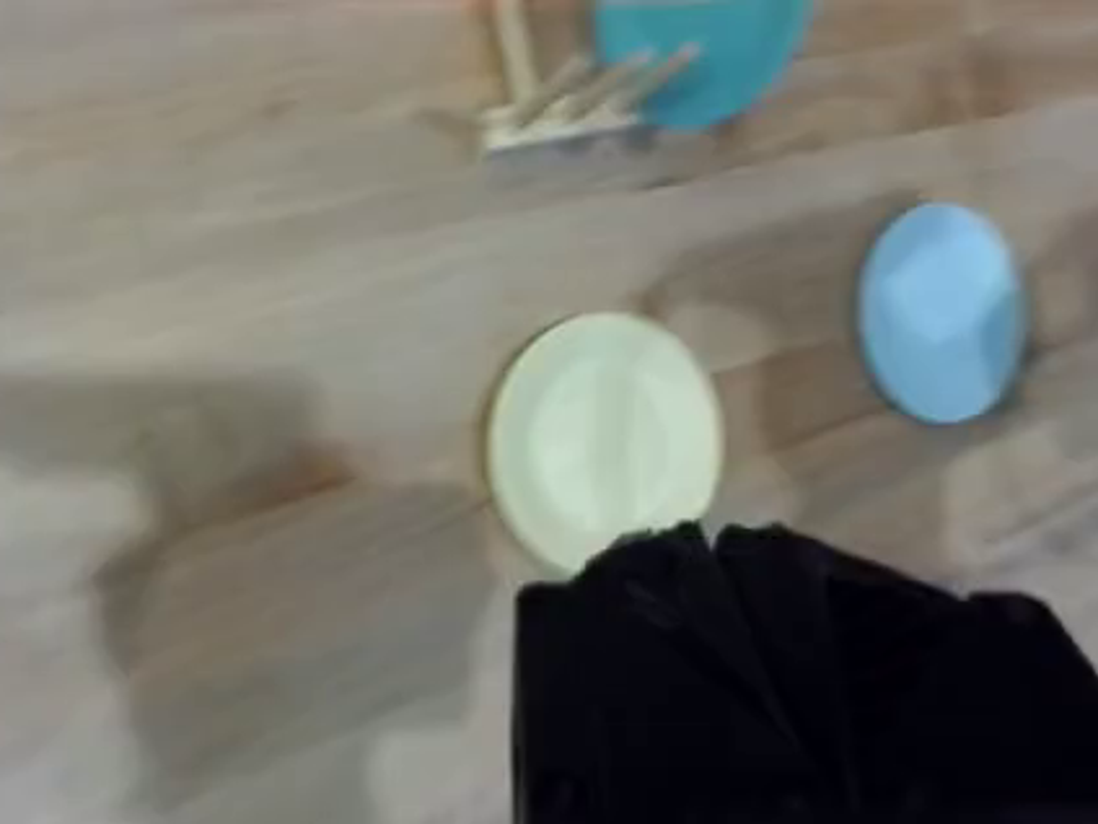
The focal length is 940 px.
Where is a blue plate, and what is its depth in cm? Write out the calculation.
Location: (943, 294)
Endpoints: (942, 206), (942, 423)
Size in the image = 423 - 206 = 217 px
Real size ~ 11.4 cm
Distance from the camera = focal length * real size / size in the image = 940 * 11.4 / 217 = 49.4 cm
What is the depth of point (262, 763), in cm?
35.8
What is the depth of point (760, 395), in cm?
45.6
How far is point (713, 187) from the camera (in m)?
0.447
